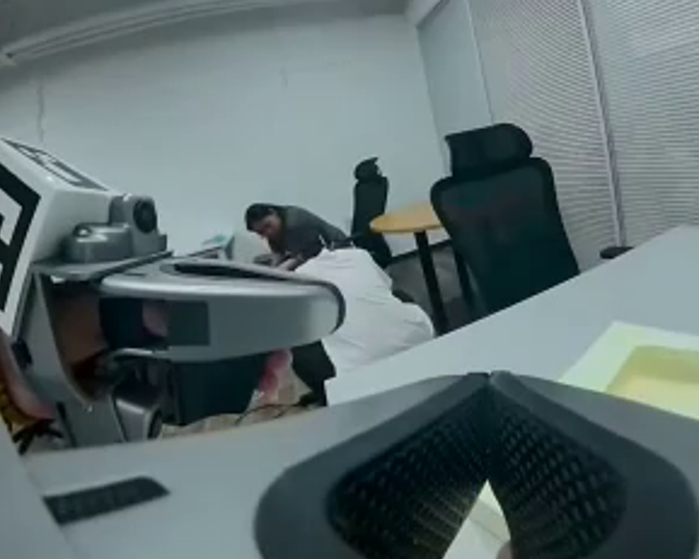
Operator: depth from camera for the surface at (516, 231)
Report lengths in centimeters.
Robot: 113.3 cm
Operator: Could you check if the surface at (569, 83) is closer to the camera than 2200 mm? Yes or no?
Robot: Yes
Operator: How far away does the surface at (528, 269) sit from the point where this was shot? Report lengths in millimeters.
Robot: 1128 mm
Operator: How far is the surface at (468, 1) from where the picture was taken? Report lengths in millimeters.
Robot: 2104 mm
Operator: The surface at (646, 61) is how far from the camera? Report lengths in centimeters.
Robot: 96.5 cm
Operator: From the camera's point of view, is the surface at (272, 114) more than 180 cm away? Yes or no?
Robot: Yes
